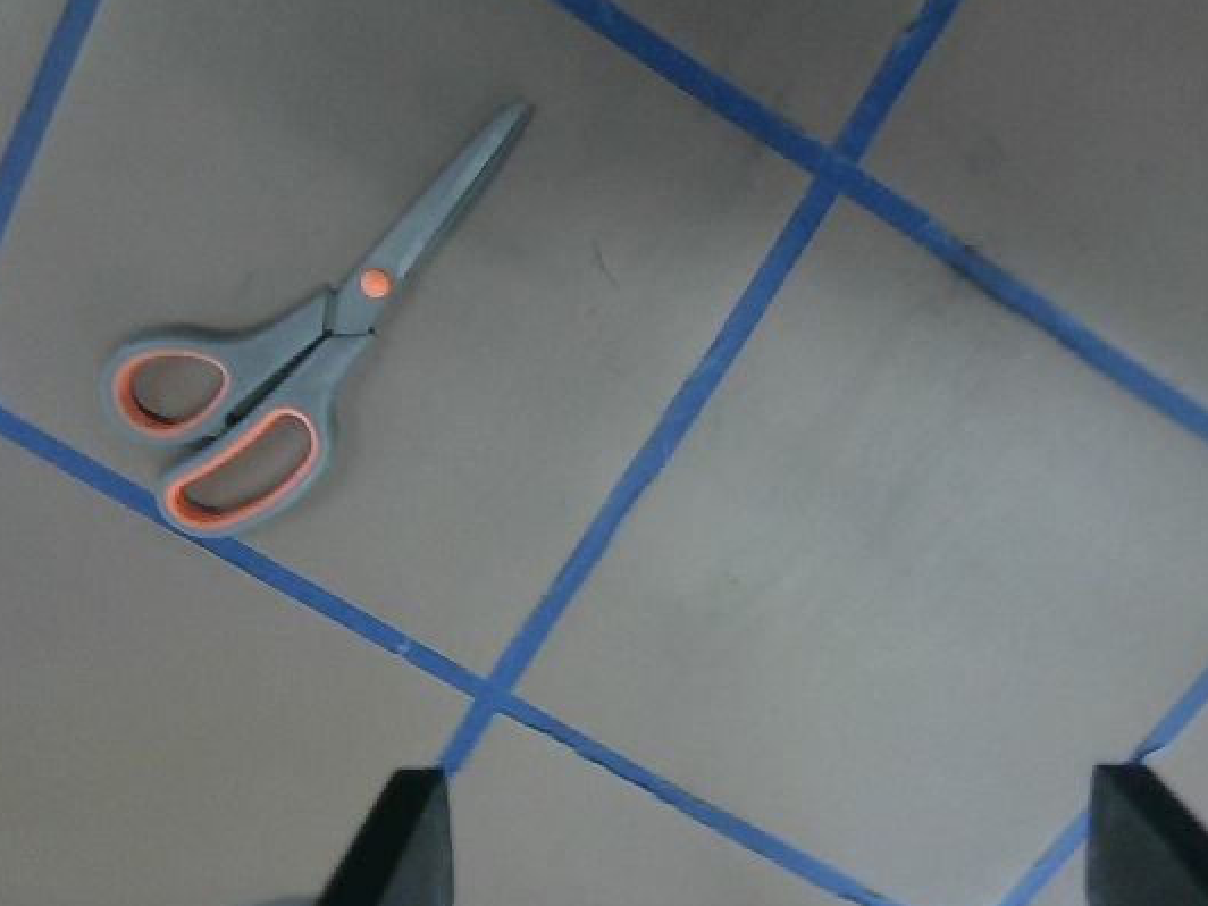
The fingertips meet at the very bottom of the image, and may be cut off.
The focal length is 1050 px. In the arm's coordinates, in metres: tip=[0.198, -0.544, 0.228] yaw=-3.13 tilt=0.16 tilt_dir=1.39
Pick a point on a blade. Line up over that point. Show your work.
Blade: at (464, 178)
Going straight down, the gripper lands at: (733, 483)
Offset right in the image ≈ -0.090 m
Offset up in the image ≈ 0.107 m
Image right, in the arm's axes = (cos(yaw), sin(yaw)) = (cos(-3.13), sin(-3.13)) = (-1.000, -0.012)
Image up, in the arm's axes = (-sin(yaw), cos(yaw)) = (0.012, -1.000)
Move = offset right × image right + offset up × image up = -0.090 × (-1.000, -0.012) + 0.107 × (0.012, -1.000) = (0.091, -0.106) m
New position = tip + move = (0.198, -0.544) + (0.091, -0.106) = (0.289, -0.650) m
Distance to move = √(0.091² + (-0.106)²) = 0.140 m
Lined up before the move (within 0.02 m)? 0.140 ≥ 0.02, so no
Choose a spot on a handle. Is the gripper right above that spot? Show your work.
Handle: at (298, 405)
Going straight down, the gripper lands at: (733, 483)
Offset right in the image ≈ -0.154 m
Offset up in the image ≈ 0.031 m
Image right, in the arm's axes = (cos(yaw), sin(yaw)) = (cos(-3.13), sin(-3.13)) = (-1.000, -0.012)
Image up, in the arm's axes = (-sin(yaw), cos(yaw)) = (0.012, -1.000)
Move = offset right × image right + offset up × image up = -0.154 × (-1.000, -0.012) + 0.031 × (0.012, -1.000) = (0.154, -0.029) m
New position = tip + move = (0.198, -0.544) + (0.154, -0.029) = (0.352, -0.573) m
Distance to move = √(0.154² + (-0.029)²) = 0.157 m
Lined up (within 0.02 m)? 0.157 ≥ 0.02, so no
